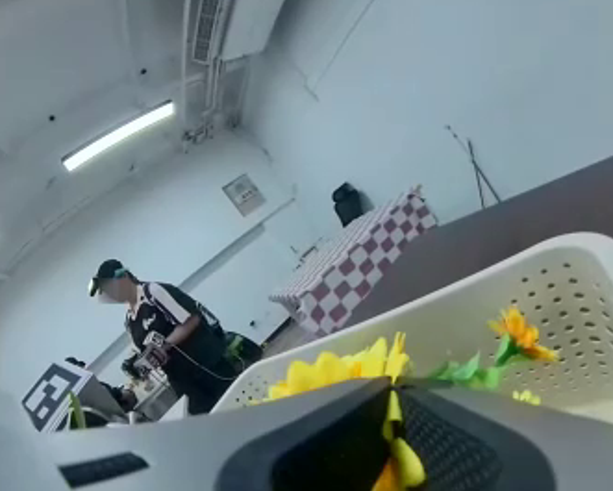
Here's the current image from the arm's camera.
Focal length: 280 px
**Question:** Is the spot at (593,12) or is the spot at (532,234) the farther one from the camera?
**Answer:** the spot at (593,12)

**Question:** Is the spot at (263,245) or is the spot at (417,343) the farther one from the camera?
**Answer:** the spot at (263,245)

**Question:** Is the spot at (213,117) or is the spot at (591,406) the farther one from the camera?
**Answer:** the spot at (213,117)

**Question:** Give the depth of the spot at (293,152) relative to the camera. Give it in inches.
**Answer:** about 147.5 inches

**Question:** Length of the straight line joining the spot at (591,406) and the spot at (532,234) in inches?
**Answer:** about 11.4 inches

